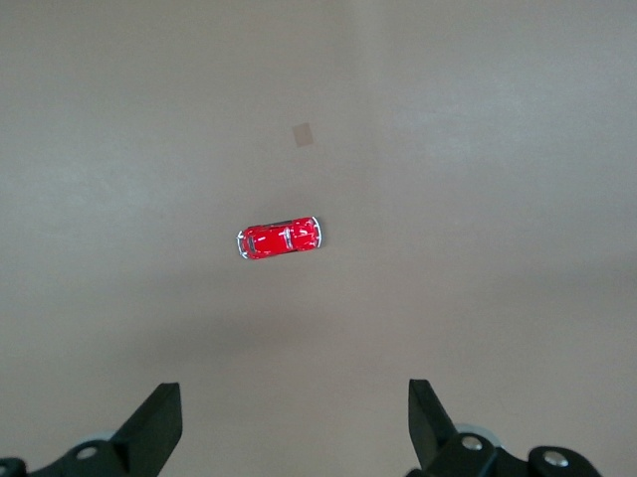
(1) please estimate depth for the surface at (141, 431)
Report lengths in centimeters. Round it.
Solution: around 12 centimeters
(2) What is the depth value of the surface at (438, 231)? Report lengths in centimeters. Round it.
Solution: around 54 centimeters
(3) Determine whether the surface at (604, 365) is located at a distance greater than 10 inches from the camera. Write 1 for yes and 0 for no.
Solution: 1
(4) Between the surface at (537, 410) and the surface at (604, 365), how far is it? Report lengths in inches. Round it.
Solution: around 5 inches
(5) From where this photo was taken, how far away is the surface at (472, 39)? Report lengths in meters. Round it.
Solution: around 0.50 meters
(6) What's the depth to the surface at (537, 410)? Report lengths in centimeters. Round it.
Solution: around 57 centimeters
